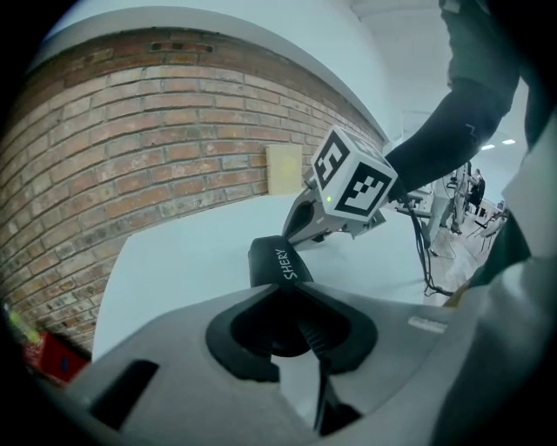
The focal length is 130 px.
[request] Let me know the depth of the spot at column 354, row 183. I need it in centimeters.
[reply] 11.0 cm.
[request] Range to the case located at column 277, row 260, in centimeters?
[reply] 14.3 cm.
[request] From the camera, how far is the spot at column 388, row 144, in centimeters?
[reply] 196.3 cm.
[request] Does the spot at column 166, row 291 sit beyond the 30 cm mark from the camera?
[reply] No.
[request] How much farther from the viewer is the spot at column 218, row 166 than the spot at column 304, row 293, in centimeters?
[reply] 34.2 cm.
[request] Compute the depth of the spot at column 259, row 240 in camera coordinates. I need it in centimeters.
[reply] 17.9 cm.
